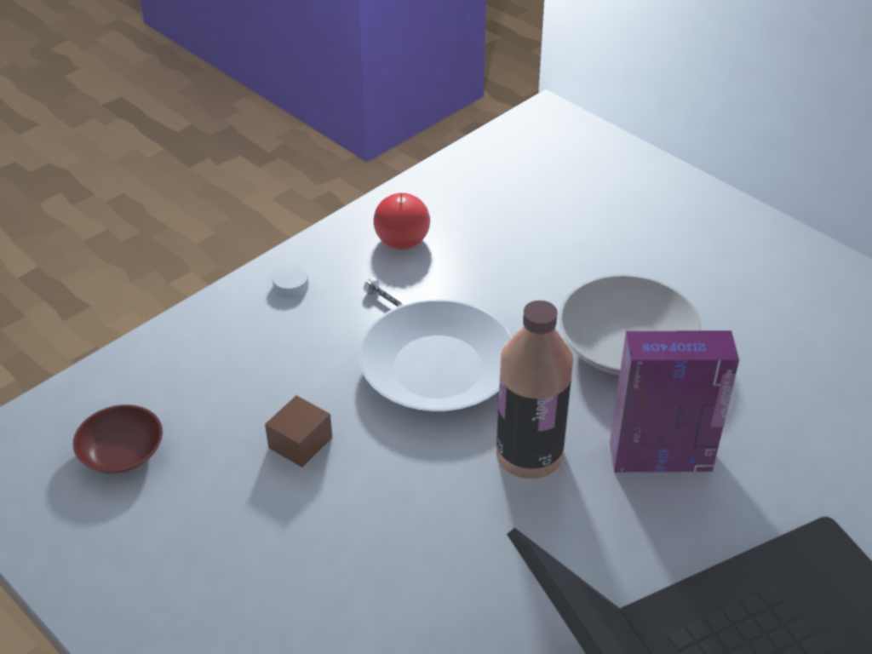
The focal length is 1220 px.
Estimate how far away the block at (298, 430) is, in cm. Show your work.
Real span ≈ 6.1 cm
Endpoints: (276, 452), (321, 408)
Apparent span = √((321 − 276)² + (452 − 408)²) = 63 px
Distance = focal length × real span / apparent span = 1220 × 6.1 / 63 = 118.1 cm
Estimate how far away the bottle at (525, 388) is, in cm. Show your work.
Real span ≈ 6.4 cm
Endpoints: (499, 387), (570, 391)
Apparent span = √((570 − 499)² + (391 − 387)²) = 71 px
Distance = focal length × real span / apparent span = 1220 × 6.4 / 71 = 110.0 cm
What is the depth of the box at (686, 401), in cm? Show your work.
Real span ≈ 10.2 cm
Endpoints: (616, 401), (729, 401)
Apparent span = 729 − 616 = 113 px
Distance = focal length × real span / apparent span = 1220 × 10.2 / 113 = 110.1 cm
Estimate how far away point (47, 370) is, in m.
2.17
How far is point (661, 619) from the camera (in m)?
1.04
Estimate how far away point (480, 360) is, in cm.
128.3
